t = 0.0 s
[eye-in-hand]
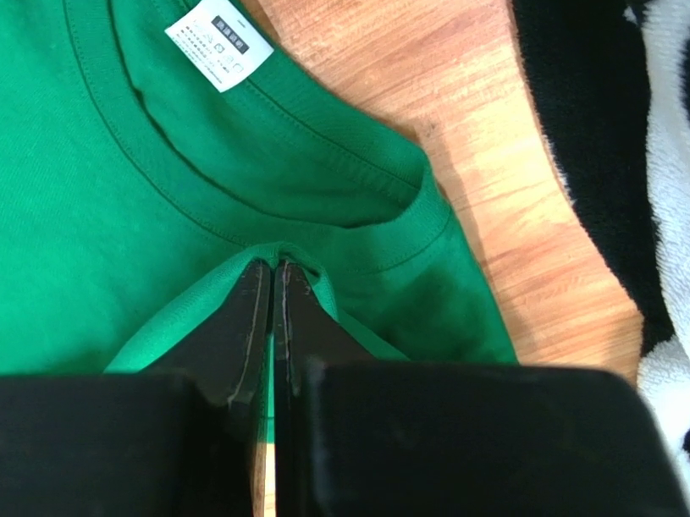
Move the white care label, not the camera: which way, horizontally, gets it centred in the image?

Right.

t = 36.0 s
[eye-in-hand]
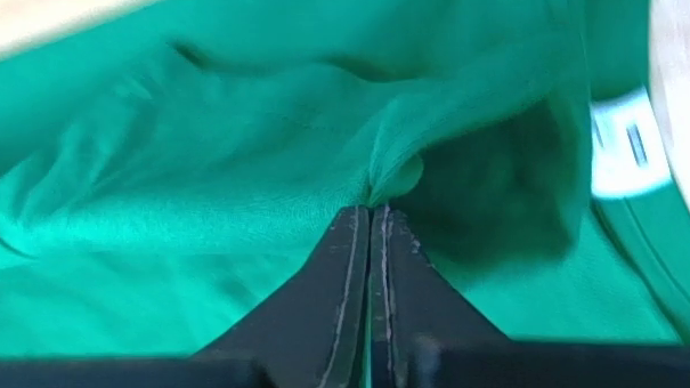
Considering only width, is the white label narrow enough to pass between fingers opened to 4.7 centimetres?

Yes.

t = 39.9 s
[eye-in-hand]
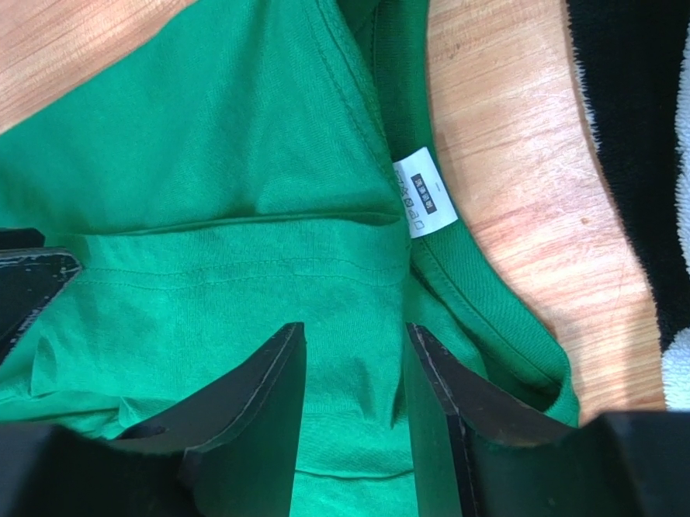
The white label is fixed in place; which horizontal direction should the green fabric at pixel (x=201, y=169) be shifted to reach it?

Right.

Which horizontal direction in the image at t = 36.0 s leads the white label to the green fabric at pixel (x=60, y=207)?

Left.

